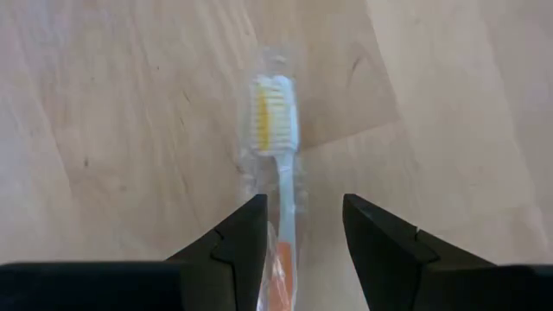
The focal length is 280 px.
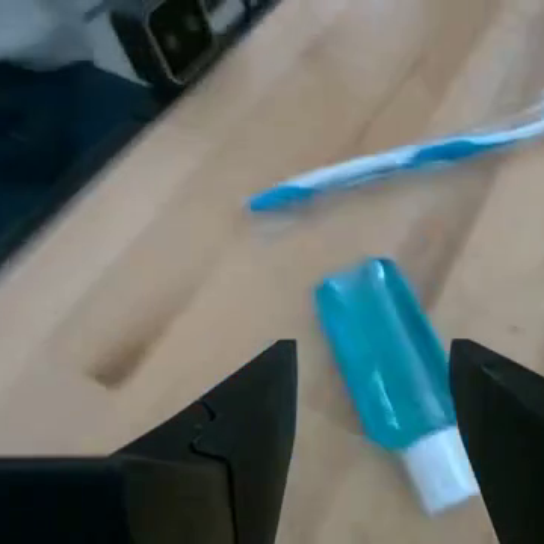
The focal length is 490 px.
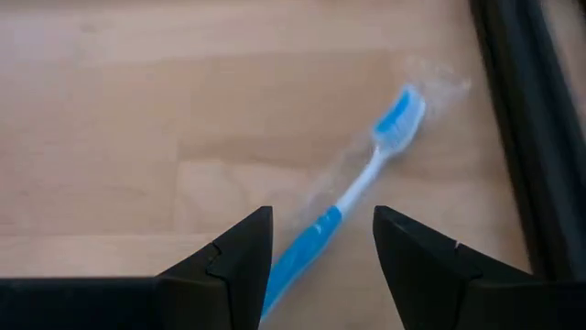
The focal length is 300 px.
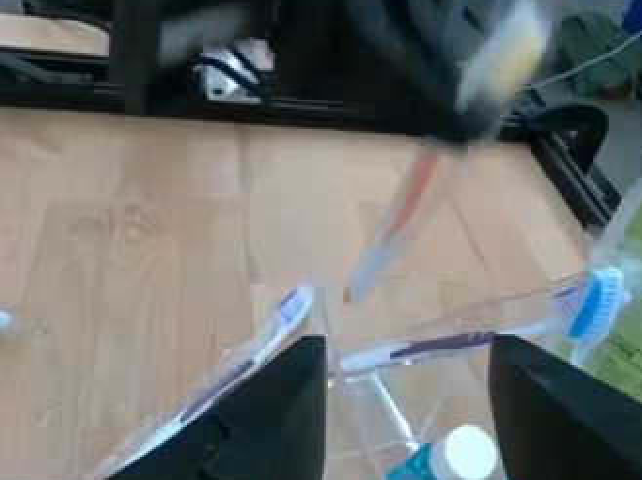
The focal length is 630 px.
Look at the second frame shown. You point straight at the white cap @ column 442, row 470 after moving 27 mm to the right and 58 mm down.
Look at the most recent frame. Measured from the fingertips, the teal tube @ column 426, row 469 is 208 mm away.
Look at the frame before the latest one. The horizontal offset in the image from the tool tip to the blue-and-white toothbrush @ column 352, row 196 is 16 mm to the right.
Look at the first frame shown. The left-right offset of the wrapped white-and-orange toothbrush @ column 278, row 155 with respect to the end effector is 10 mm to the left.
